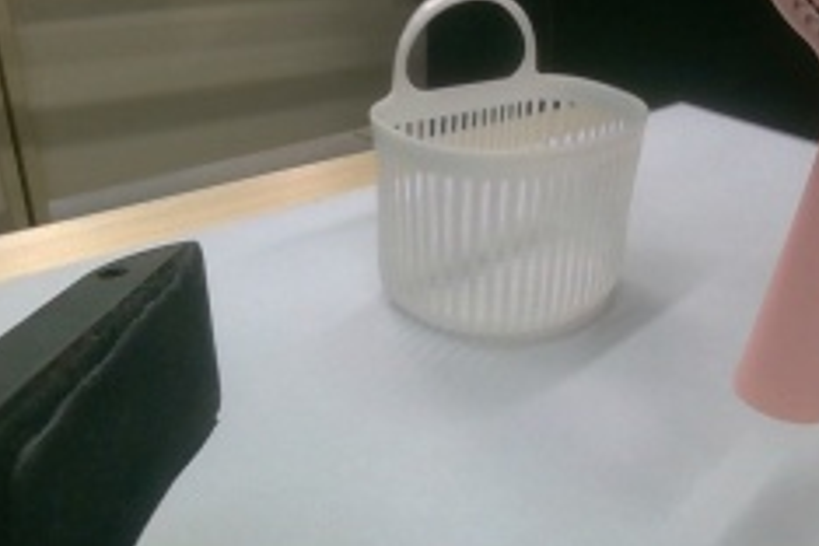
Would a 0.3 m slot accommodate the white slotted basket widthwise?
yes

